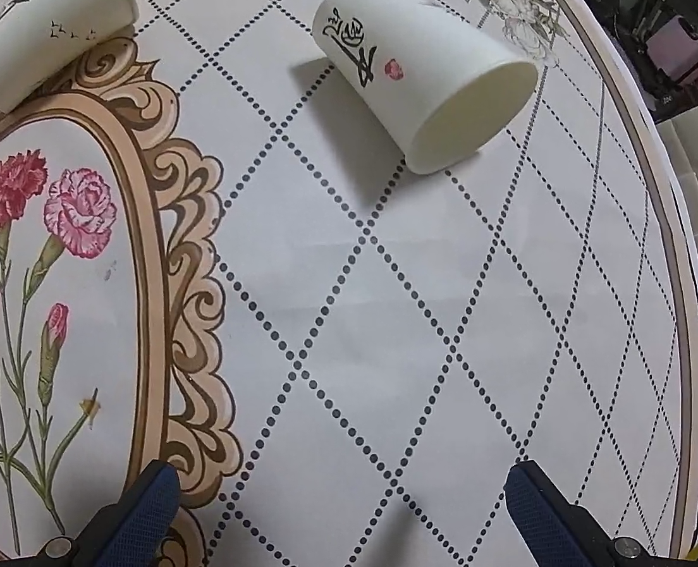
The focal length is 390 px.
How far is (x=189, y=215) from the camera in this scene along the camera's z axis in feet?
0.50

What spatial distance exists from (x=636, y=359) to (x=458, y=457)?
0.14m

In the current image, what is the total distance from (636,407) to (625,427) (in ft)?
0.06

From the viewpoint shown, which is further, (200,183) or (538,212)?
(538,212)

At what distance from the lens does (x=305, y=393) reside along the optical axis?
0.15m

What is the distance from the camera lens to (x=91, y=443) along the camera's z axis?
0.12 meters

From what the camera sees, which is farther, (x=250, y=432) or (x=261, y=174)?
(x=261, y=174)

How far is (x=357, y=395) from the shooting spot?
0.494 feet

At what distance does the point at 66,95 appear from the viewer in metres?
0.15

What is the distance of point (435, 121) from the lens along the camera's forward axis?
13.5 cm

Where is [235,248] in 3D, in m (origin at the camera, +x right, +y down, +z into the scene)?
(-0.045, -0.015, 0.153)

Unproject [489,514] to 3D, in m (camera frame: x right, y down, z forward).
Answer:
(0.068, 0.106, 0.151)

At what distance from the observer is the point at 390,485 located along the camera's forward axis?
0.14 m

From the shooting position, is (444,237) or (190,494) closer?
(190,494)

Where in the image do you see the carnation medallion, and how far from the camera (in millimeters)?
(30, 302), 128 millimeters

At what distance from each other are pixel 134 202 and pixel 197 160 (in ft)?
0.11

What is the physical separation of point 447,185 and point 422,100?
0.06m

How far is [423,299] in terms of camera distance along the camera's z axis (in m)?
0.17
